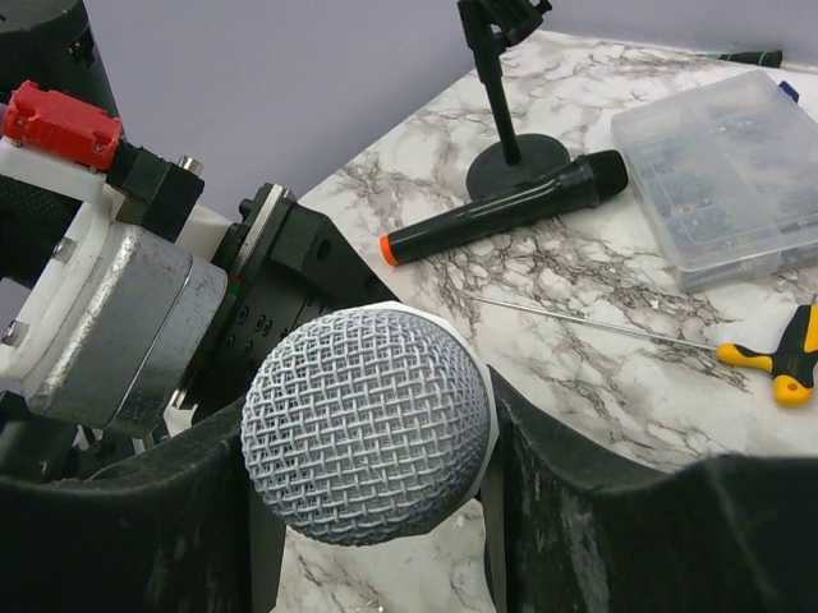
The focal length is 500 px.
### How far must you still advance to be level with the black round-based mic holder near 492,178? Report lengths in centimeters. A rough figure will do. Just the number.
37

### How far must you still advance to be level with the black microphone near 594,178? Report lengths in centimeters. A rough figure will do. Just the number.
30

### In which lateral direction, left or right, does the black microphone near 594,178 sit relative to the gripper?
right

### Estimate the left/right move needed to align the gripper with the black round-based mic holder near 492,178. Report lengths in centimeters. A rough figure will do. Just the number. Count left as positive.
-9

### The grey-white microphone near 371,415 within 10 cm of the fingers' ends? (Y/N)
Y.

